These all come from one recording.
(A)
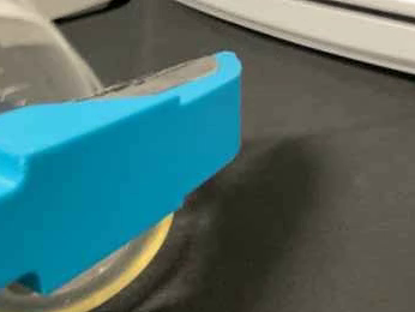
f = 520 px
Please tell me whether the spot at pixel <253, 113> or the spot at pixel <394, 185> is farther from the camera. The spot at pixel <253, 113>.
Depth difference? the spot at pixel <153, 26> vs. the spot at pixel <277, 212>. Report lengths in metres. About 0.131 metres.
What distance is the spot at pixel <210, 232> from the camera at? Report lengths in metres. About 0.175 metres.
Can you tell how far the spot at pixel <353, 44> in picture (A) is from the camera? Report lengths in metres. About 0.220 metres.
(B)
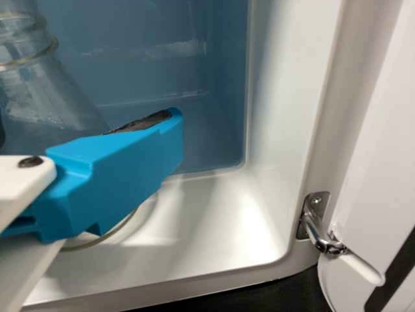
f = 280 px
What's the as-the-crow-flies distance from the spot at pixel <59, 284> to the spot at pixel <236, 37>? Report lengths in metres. About 0.184 metres.
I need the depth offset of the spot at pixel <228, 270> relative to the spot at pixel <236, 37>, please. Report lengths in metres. About -0.024 metres.
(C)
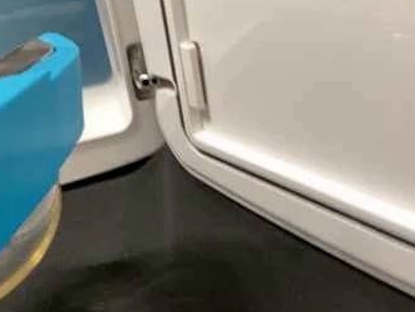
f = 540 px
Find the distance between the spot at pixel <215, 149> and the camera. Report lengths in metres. About 0.274 metres.
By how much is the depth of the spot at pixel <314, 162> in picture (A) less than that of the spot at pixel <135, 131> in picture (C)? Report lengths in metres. 0.137 metres.
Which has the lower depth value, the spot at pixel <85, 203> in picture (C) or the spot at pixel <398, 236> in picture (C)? The spot at pixel <398, 236> in picture (C).
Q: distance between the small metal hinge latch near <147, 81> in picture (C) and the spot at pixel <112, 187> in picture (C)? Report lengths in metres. About 0.066 metres.
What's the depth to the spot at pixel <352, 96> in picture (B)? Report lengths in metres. About 0.101 metres.
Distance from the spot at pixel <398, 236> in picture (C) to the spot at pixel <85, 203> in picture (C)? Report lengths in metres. About 0.173 metres.
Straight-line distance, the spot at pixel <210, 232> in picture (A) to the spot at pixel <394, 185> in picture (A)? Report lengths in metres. About 0.064 metres.
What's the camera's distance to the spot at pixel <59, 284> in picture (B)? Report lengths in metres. About 0.161 metres.
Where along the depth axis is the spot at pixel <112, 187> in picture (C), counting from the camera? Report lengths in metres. About 0.316 metres.
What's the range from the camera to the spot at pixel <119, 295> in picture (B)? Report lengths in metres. About 0.161 metres.
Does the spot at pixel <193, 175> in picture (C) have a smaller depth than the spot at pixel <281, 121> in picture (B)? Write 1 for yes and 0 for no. 0
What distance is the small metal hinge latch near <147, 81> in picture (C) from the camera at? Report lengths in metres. About 0.298 metres.
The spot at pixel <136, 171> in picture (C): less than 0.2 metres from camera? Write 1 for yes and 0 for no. 0
